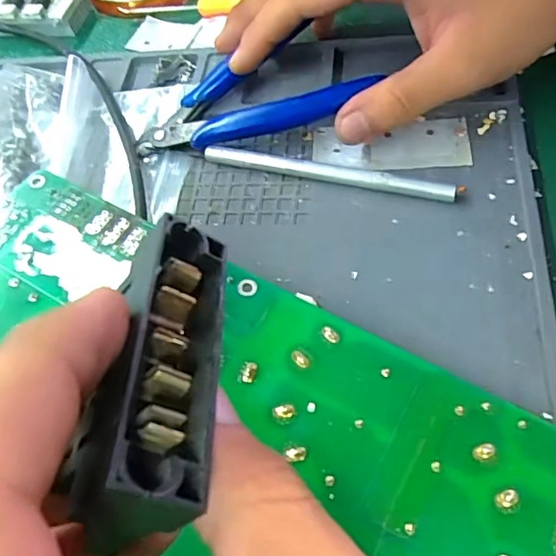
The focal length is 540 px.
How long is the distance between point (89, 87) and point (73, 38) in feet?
0.205

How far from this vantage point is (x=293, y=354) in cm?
16.0

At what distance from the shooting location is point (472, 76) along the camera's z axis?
21.2cm

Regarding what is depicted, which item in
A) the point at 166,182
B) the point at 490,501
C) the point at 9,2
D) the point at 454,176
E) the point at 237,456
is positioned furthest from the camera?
the point at 9,2

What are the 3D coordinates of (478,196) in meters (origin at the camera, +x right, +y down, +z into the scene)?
(0.083, -0.034, 0.220)

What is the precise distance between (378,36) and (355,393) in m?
0.196

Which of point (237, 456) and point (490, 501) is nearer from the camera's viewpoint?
point (237, 456)

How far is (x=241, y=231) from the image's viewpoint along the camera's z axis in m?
0.232

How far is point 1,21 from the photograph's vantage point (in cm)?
32.0

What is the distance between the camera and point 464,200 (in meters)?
0.220

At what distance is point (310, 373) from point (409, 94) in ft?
0.408

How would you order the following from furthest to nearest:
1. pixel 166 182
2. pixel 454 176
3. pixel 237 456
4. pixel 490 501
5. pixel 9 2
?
pixel 9 2, pixel 166 182, pixel 454 176, pixel 490 501, pixel 237 456

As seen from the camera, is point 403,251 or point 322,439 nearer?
point 322,439

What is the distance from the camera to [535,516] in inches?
5.33

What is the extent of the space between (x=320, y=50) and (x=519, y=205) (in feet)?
0.429

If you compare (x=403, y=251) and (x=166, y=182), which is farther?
(x=166, y=182)

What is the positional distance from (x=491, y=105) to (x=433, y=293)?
0.321ft

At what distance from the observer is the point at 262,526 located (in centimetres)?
8.2

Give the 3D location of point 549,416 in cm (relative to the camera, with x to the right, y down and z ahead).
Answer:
(8.8, 4.5, 17.5)

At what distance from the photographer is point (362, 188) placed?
0.750 ft

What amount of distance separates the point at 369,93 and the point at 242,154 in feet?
0.208

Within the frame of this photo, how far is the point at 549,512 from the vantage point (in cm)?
13.5

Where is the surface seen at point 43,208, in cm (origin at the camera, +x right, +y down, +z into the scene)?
(-8.4, -2.5, 19.3)
